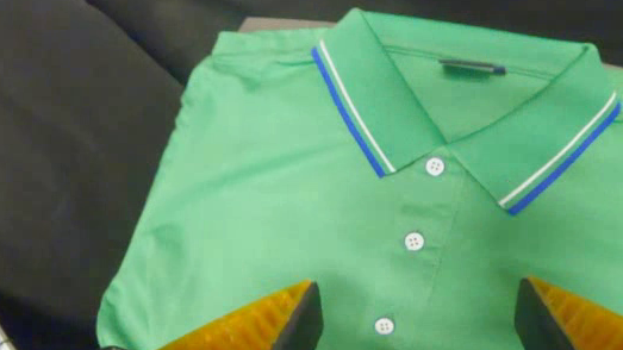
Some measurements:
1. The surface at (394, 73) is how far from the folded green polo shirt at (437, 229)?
Approx. 4 inches.
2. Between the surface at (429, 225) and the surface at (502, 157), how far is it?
Approx. 2 inches.
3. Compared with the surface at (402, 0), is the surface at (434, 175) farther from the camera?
No.
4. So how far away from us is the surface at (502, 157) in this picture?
Approx. 6 inches.
